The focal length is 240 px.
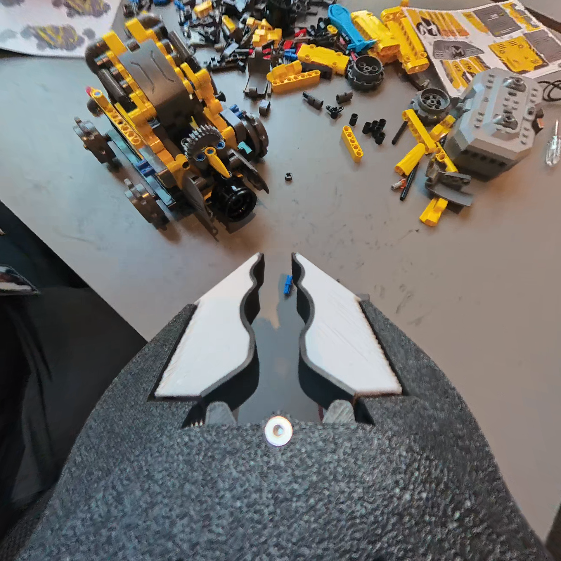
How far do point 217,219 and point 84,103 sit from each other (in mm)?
201

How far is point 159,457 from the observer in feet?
0.155

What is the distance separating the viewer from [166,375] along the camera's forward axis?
6.7 centimetres

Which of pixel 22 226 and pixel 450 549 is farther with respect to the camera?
pixel 22 226

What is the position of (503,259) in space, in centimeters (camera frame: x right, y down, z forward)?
(19.9, -1.9, 21.0)

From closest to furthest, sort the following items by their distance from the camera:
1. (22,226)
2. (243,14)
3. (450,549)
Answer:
(450,549)
(243,14)
(22,226)

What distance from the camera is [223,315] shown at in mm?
89

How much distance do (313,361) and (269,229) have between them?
0.161m

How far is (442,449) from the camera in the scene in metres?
0.052

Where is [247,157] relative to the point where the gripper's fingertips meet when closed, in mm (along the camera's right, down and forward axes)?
(-29, -97, 59)

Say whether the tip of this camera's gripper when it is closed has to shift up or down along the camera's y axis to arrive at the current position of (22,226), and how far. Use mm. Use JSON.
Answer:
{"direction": "up", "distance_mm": 66}

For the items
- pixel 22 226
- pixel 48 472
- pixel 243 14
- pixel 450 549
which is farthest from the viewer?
pixel 22 226

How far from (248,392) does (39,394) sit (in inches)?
12.45

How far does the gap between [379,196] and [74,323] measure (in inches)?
14.84

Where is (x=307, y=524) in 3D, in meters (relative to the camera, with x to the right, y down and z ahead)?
(0.005, 0.041, 0.040)

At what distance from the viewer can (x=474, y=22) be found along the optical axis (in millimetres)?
296

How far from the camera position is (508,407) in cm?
17.8

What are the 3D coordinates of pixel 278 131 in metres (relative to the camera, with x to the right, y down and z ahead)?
(-0.002, -0.156, 0.245)

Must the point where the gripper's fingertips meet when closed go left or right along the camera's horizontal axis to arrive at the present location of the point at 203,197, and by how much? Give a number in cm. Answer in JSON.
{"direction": "left", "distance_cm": 5.5}

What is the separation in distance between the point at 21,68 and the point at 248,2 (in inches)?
10.47

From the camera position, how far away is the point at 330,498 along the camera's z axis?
0.042 m

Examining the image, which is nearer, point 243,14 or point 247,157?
point 247,157

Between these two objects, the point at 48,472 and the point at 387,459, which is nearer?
the point at 387,459

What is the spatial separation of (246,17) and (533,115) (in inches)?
12.73

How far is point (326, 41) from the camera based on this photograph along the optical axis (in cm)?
27.5

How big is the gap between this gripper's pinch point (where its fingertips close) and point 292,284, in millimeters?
52

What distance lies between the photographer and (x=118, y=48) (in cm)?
14.1
